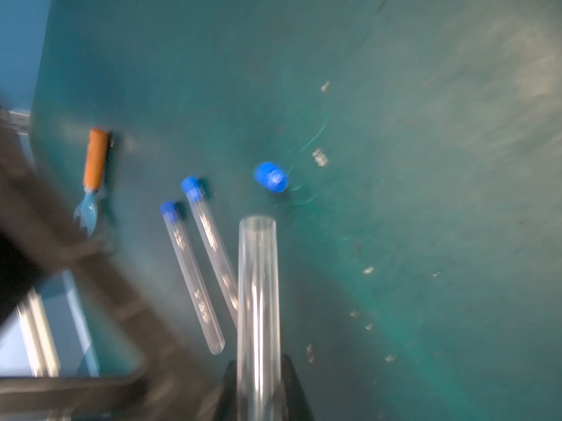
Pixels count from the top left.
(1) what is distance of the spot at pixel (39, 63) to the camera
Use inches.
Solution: The camera is 17.0 inches from the spot at pixel (39, 63).
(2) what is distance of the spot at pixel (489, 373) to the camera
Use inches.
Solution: The camera is 5.1 inches from the spot at pixel (489, 373).
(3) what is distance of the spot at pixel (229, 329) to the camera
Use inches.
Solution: The camera is 8.7 inches from the spot at pixel (229, 329).
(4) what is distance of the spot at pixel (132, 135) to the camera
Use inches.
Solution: The camera is 11.2 inches from the spot at pixel (132, 135).
